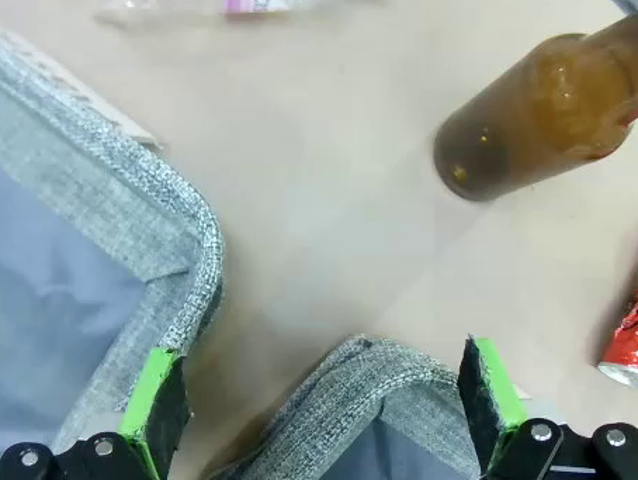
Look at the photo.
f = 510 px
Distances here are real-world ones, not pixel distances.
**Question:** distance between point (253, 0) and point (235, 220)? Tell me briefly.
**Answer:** About 11.6 centimetres.

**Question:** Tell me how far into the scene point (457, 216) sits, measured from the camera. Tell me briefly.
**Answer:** Depth: 28.1 centimetres.

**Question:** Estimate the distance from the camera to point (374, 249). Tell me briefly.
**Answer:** 27.1 centimetres or so.

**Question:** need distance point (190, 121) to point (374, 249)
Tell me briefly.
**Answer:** Approximately 12.0 centimetres.

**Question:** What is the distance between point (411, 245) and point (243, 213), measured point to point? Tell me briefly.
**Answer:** 9.1 centimetres or so.

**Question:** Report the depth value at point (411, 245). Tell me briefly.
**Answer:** Close to 27.4 centimetres.

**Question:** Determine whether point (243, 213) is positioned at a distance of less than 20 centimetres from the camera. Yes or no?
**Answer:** no

